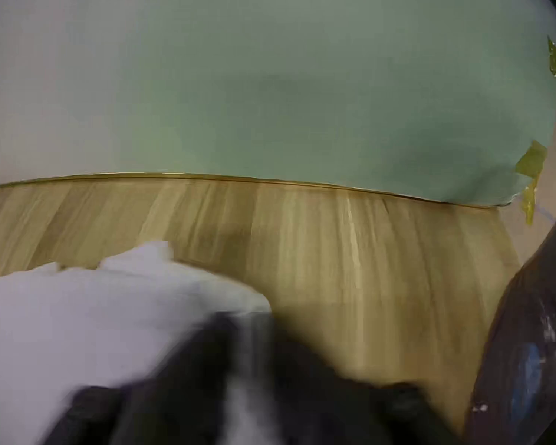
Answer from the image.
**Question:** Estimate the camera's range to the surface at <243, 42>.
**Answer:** approximately 4.0 inches

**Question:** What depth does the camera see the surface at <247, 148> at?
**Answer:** approximately 6.3 inches

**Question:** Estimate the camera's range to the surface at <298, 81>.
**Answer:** approximately 4.8 inches

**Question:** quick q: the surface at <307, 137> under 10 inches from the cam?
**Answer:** yes

